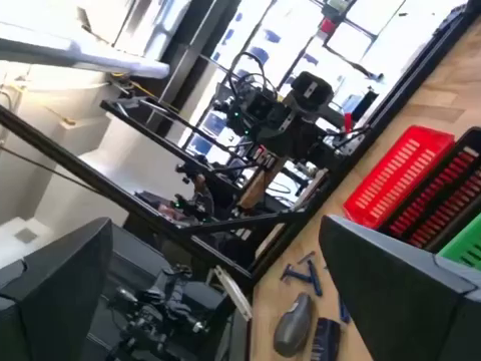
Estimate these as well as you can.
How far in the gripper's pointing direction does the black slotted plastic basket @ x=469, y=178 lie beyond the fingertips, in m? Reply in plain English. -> The approach depth from the fingertips to the black slotted plastic basket @ x=469, y=178 is about 0.235 meters.
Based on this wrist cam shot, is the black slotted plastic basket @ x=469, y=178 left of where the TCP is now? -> No
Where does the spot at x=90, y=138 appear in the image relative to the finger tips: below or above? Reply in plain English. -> The spot at x=90, y=138 appears above the finger tips in the image.
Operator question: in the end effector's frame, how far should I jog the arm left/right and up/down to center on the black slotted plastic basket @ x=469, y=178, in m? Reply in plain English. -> The sideways and vertical offset from the gripper's axis to the black slotted plastic basket @ x=469, y=178 is 0.290 meters right and 0.065 meters down.
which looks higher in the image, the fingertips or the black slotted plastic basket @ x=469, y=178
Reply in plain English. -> In the image, the black slotted plastic basket @ x=469, y=178 appears higher than the fingertips.
